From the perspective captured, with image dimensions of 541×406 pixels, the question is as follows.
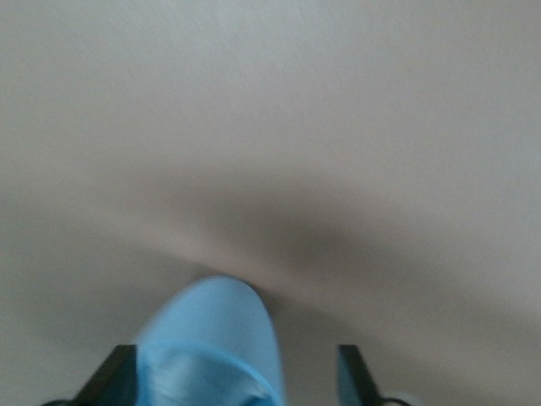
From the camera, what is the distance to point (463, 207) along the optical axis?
0.253m

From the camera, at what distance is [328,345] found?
277 millimetres

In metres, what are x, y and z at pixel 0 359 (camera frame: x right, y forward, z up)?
(-0.188, 0.282, -0.109)

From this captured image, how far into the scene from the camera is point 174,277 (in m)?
0.266

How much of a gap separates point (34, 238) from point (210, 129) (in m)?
0.134

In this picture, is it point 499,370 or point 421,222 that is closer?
point 421,222

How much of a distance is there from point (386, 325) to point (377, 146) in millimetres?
118

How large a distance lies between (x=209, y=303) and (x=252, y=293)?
0.056 metres

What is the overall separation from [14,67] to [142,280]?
147 millimetres

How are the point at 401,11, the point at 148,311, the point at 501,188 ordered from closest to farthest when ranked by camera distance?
the point at 401,11 < the point at 501,188 < the point at 148,311

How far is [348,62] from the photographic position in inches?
9.19

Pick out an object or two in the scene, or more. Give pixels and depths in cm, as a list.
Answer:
- scrap-holding cup (221, 322): 19.2 cm

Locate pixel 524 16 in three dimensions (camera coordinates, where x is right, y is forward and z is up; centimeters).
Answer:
(13.8, 22.6, 10.2)

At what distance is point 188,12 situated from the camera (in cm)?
22.7

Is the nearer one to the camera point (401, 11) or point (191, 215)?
point (401, 11)

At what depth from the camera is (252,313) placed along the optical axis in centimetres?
22.8

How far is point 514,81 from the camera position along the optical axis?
0.770ft

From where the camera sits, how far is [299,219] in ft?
0.839
